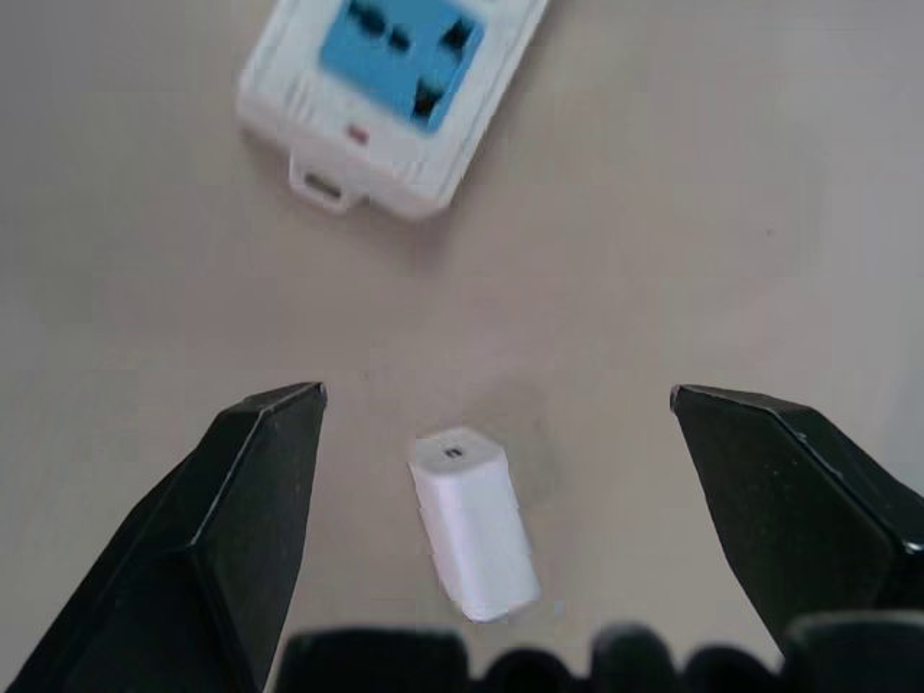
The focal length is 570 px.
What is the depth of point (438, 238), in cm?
19.2
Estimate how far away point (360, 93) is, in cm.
14.5
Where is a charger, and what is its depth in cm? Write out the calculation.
Pixel: (475, 524)
Edges: (448, 429), (498, 617)
Span in the image = sqrt((498 - 448)**2 + (617 - 429)**2) = 195 px
True span ~ 6.2 cm
Distance from the camera = focal length * true span / span in the image = 570 * 6.2 / 195 = 18.1 cm
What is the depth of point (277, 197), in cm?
17.0
